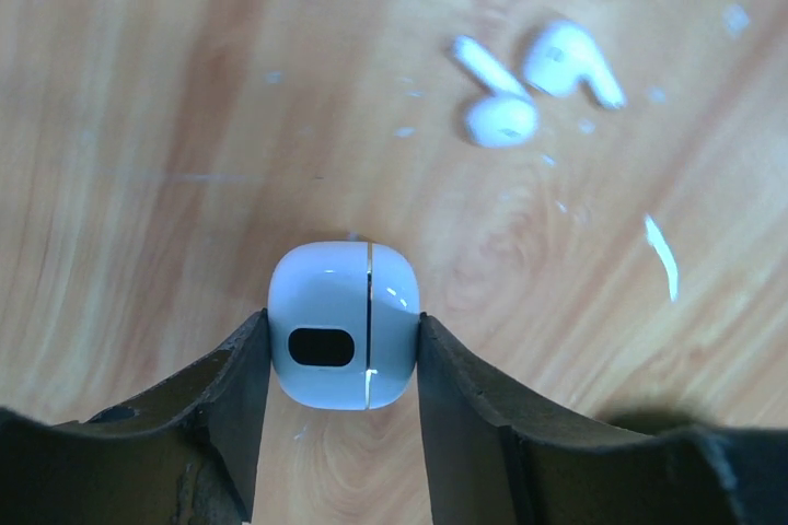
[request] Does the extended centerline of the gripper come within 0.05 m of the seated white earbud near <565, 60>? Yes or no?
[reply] No.
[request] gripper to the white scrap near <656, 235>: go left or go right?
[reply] Right.
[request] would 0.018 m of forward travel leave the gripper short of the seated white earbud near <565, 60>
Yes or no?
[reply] Yes.
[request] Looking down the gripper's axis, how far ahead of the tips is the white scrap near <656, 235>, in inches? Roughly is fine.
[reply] About 1 in.
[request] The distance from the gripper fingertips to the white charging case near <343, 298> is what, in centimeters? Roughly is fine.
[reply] About 2 cm.
